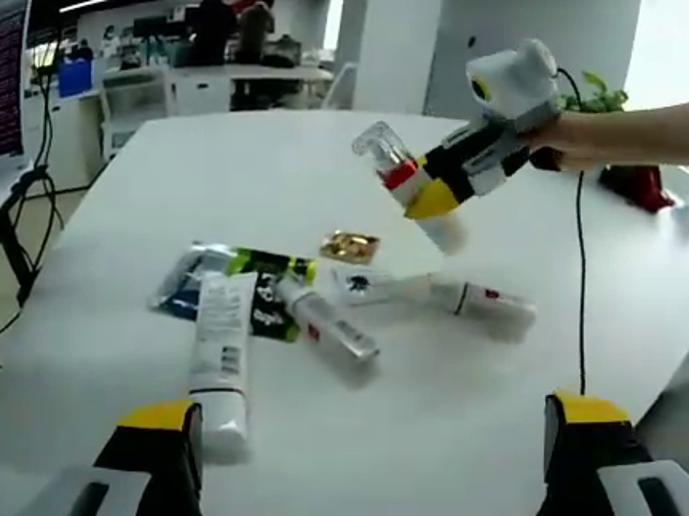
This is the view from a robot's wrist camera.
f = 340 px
Please estimate how far the spot at column 185, row 18 lies from the spot at column 493, row 61. [feet]
16.8 feet.
Depth of the spot at column 452, row 494 from the viewer, in feet?
0.6 feet.
Are the camera and the spot at column 480, row 464 separated by more than 1.6 feet?
No.
How far does the camera sit from the spot at column 606, row 35, in feet?
5.0 feet.
Which object lies further away from the lens, the spot at column 354, row 15 or the spot at column 493, row 61?
The spot at column 354, row 15.
is the spot at column 319, row 80 further away than 3.6 feet from cam
Yes.
